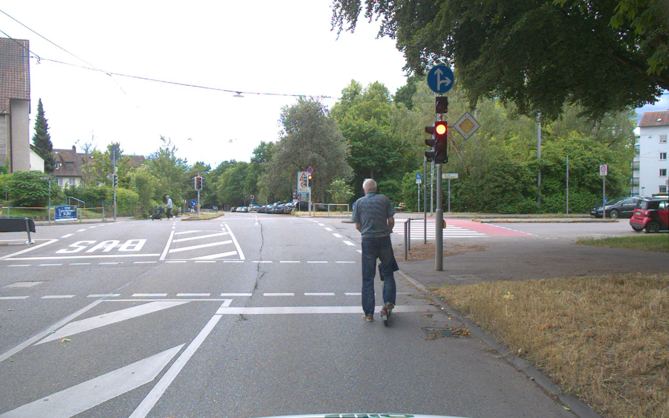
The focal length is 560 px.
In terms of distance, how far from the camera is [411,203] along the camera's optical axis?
4826 cm

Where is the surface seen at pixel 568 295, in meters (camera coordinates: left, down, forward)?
(-2.98, 1.12, 7.33)

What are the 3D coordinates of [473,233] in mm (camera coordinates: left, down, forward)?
(-5815, 1179, 24580)

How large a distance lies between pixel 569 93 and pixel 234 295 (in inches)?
584

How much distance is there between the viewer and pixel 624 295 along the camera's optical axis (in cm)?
699

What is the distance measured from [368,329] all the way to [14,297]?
5847mm

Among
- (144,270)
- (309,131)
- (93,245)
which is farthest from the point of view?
(309,131)

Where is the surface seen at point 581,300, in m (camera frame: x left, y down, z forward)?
(-2.99, 1.12, 6.99)

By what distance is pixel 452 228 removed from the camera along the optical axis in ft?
88.8

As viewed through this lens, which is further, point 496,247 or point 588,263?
point 496,247

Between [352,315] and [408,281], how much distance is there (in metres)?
3.58

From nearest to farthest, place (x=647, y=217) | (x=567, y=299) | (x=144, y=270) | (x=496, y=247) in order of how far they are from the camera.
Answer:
(x=567, y=299)
(x=144, y=270)
(x=496, y=247)
(x=647, y=217)

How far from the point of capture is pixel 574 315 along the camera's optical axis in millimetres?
6127

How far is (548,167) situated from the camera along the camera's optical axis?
43.3 metres

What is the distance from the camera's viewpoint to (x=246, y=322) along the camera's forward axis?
7.23m

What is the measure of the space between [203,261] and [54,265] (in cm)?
345

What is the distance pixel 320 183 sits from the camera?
172ft

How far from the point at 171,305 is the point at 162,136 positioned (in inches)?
2212

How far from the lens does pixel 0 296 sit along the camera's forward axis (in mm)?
9199

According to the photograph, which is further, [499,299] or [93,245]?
[93,245]

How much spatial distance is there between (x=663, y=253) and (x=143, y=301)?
39.8ft

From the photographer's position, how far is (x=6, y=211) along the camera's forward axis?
34.2 m
